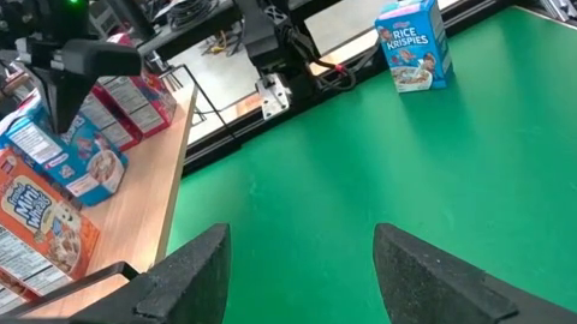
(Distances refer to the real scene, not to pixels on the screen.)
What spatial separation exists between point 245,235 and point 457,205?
0.263m

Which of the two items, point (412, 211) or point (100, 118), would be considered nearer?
point (412, 211)

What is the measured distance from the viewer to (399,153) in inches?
19.83

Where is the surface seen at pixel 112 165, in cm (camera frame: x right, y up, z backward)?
(-21.3, -0.4, -45.9)

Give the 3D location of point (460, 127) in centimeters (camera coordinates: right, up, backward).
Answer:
(21.0, 4.2, -48.8)

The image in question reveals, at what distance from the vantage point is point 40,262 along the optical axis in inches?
12.51

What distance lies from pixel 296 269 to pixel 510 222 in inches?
8.63

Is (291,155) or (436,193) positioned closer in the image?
(436,193)

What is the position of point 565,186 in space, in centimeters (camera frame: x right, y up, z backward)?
(25.5, -2.3, -37.0)

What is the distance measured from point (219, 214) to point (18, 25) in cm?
35.3

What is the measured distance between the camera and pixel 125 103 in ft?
1.629

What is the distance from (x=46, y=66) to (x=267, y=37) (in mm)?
330

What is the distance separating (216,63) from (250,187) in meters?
3.557

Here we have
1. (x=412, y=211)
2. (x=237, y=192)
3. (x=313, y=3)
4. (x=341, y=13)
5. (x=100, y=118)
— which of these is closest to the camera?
(x=412, y=211)

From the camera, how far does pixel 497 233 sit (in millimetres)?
365

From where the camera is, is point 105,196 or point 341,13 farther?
point 341,13

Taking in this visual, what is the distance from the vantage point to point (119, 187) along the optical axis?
1.495ft

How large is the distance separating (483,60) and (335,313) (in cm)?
41.7

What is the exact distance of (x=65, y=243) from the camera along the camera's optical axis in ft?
1.128

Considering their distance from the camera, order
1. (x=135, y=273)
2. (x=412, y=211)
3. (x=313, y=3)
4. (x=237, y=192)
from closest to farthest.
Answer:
1. (x=135, y=273)
2. (x=412, y=211)
3. (x=237, y=192)
4. (x=313, y=3)

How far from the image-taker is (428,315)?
0.254 ft

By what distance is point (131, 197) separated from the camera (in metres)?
0.423

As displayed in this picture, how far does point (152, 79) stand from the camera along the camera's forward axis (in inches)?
20.77
